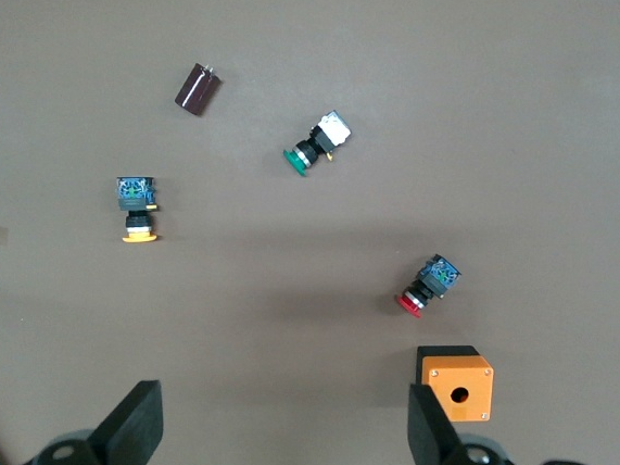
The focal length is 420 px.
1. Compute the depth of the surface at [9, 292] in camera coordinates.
55.1 cm
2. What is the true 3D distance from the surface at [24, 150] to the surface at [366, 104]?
42.0 cm
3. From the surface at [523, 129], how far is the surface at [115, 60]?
49.2 cm
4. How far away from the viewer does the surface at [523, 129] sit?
50.1 cm
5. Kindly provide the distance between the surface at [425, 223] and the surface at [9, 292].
54.6 cm
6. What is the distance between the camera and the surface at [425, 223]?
52.3 cm
